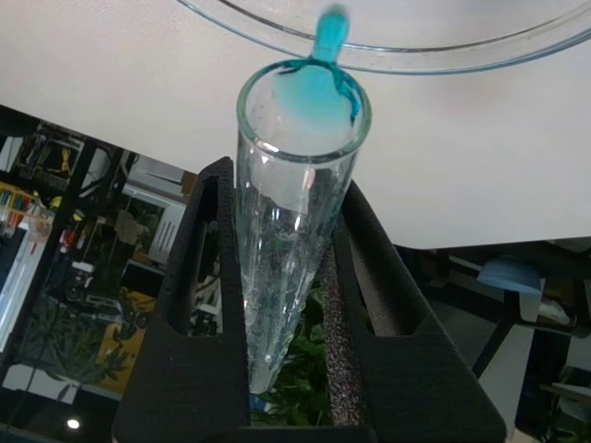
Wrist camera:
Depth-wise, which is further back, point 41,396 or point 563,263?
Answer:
Point 41,396
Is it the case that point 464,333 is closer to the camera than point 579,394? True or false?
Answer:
True
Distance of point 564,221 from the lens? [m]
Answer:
Roughly 0.30 m
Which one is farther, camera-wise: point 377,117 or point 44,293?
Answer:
Point 44,293
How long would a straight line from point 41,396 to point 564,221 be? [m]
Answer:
Roughly 4.37 m
